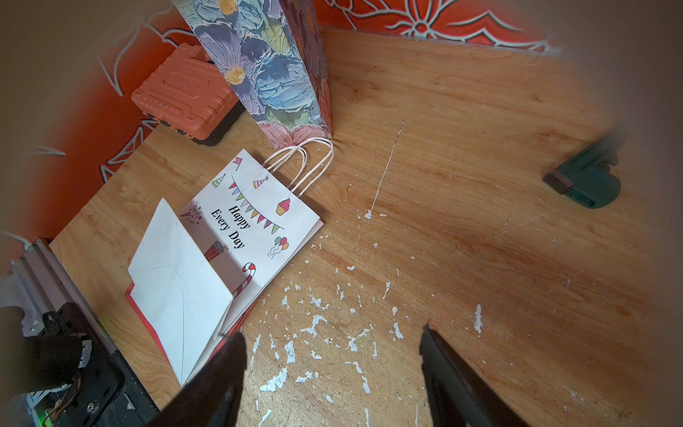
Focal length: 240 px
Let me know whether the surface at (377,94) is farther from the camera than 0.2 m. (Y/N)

Y

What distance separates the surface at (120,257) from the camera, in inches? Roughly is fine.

17 in

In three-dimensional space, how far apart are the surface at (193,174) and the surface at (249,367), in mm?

354 mm

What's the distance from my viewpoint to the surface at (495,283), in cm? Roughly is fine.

28 cm

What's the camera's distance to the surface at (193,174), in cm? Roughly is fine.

48 cm

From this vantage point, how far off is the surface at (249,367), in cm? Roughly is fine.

30 cm

